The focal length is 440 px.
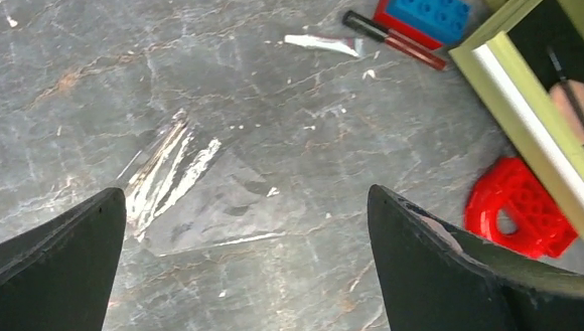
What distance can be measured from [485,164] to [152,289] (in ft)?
1.03

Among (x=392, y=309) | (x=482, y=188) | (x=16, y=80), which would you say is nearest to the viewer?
(x=392, y=309)

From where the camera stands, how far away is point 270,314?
0.35 m

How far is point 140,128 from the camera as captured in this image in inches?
12.63

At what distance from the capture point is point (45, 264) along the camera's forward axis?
0.09 metres

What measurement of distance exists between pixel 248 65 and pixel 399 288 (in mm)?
260

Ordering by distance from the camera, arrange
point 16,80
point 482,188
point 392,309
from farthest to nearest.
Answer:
point 482,188, point 16,80, point 392,309

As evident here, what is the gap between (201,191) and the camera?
336mm

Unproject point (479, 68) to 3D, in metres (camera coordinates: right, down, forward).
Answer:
(0.152, -0.079, 0.367)

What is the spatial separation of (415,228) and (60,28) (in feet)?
0.98

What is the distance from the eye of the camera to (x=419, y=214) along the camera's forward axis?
0.379ft

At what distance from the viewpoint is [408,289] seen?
0.12 m

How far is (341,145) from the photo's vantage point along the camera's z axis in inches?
14.71

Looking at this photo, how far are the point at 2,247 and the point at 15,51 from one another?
26.4cm

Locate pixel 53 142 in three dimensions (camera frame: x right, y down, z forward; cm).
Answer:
(-17.4, -1.7, 30.1)

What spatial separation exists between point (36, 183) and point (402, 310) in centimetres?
27.8

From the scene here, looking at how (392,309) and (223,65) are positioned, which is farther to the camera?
(223,65)

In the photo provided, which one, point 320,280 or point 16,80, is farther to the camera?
point 320,280

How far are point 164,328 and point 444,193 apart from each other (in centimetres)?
26.4

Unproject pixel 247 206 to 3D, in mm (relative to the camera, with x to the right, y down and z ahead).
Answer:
(-37, 33, 348)

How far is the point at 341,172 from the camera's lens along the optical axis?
374mm

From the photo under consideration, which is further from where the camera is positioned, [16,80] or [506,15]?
[506,15]

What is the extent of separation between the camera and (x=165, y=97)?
326 mm
